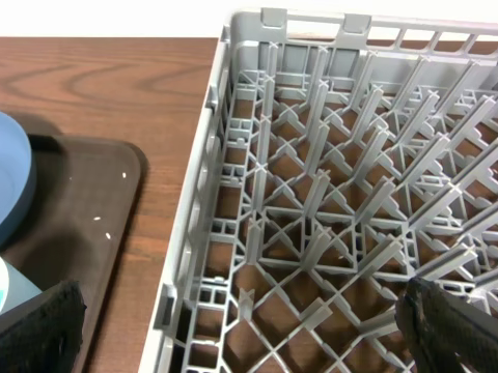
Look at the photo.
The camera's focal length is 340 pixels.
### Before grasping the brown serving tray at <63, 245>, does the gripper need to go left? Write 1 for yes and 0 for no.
1

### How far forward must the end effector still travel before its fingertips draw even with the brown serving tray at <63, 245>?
Approximately 21.3 cm.

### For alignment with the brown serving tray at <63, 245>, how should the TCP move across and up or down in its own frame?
Left: 17.8 cm; down: 12.7 cm.

